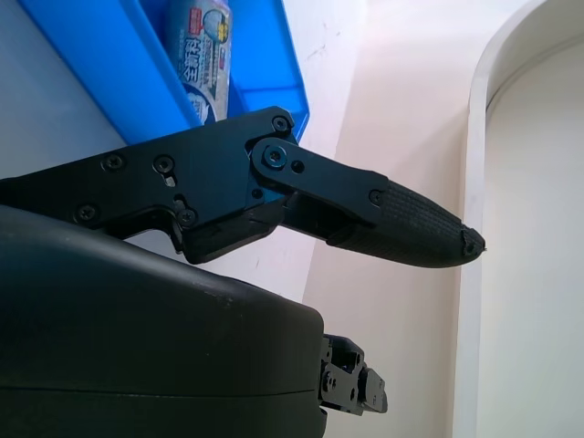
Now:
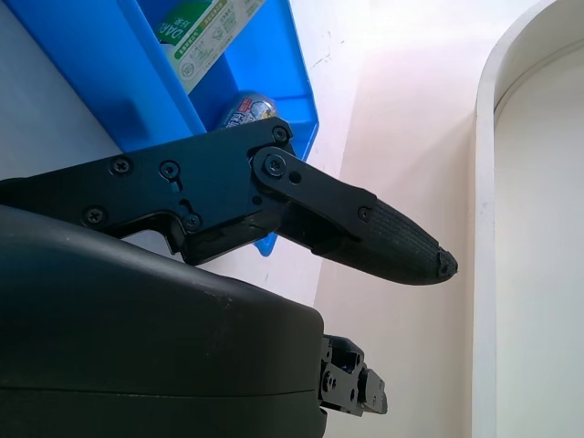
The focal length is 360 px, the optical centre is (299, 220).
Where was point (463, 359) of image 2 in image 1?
[448, 348]
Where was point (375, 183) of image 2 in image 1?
hidden
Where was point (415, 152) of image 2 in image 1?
[408, 146]
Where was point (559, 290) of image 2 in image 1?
[543, 283]
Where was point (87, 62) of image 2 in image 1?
[87, 55]
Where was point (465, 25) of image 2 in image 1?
[461, 19]
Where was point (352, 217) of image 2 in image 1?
moved
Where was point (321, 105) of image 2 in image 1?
[316, 97]
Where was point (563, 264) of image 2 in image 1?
[548, 258]
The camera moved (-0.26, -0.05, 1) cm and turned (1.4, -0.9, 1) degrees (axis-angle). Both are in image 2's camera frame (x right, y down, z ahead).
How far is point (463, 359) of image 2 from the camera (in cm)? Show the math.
Match in image 1: (448, 348)
Lens distortion: small
Corrected for the turn = (448, 348) rotated by (-1.4, 0.9, -1) degrees = (458, 356)
Disparity in x = 458 − 463 = -5 px, too small to triangulate
Depth by eye ≈ 57.7 cm
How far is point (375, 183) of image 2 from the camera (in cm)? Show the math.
Match in image 1: hidden, so can't triangulate
Depth by eye ≈ 74.8 cm
